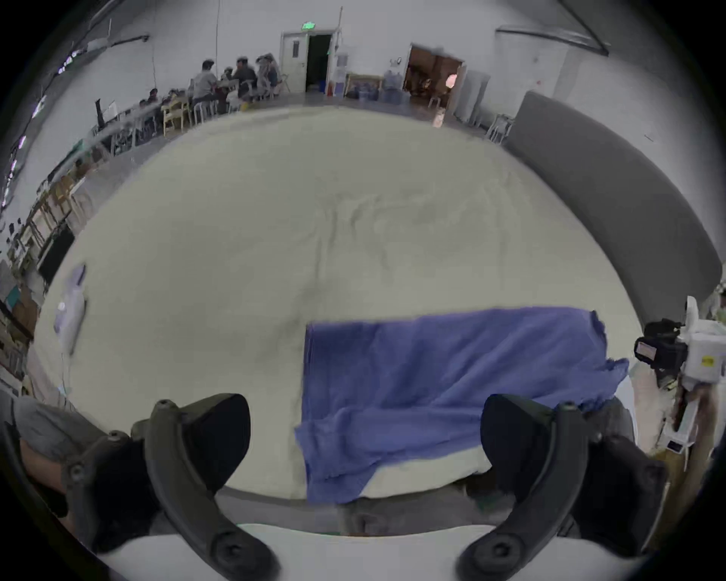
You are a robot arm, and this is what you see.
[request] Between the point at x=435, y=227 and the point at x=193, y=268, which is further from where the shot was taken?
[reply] point at x=435, y=227
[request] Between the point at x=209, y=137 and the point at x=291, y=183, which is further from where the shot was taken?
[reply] point at x=209, y=137
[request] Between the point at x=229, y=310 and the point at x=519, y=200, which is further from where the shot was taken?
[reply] point at x=519, y=200
